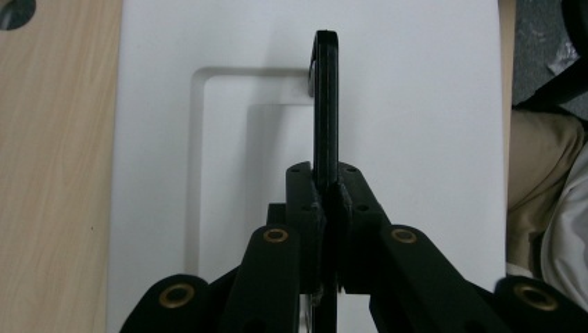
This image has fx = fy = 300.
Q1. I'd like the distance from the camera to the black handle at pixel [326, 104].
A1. 9.5 cm

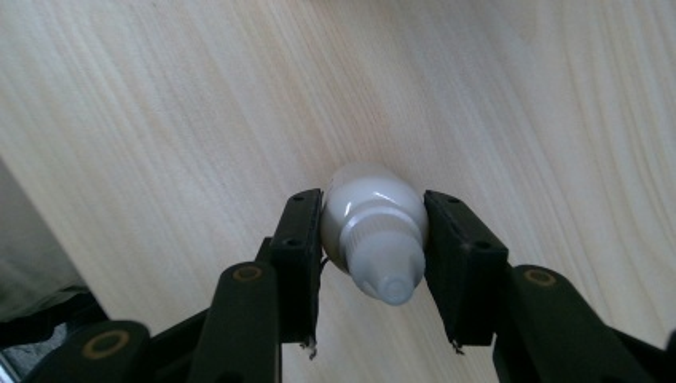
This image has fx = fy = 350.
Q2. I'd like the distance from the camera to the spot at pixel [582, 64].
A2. 16.3 cm

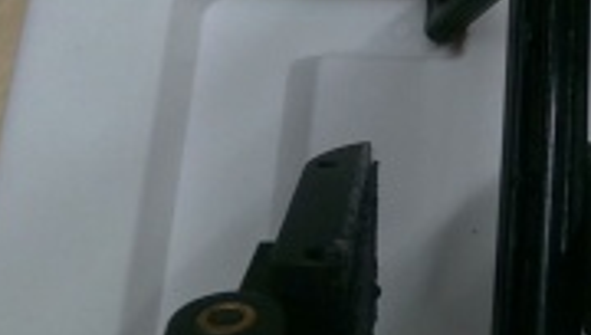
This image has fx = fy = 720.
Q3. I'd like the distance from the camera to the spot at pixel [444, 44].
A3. 13.4 cm

